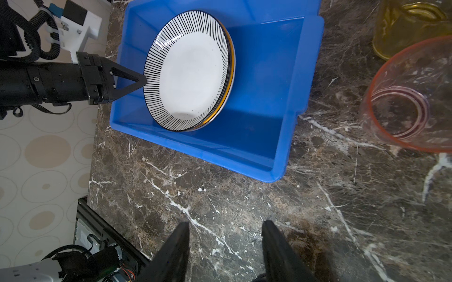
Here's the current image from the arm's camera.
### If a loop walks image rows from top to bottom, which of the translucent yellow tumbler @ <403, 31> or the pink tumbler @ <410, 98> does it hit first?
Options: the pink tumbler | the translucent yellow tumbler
the translucent yellow tumbler

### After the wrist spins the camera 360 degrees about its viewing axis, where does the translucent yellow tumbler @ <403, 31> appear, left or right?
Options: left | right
right

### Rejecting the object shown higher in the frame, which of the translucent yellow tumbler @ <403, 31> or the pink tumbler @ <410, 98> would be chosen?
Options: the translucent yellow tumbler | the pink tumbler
the pink tumbler

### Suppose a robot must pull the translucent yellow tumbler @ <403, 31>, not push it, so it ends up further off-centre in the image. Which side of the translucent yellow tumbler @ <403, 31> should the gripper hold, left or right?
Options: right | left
right

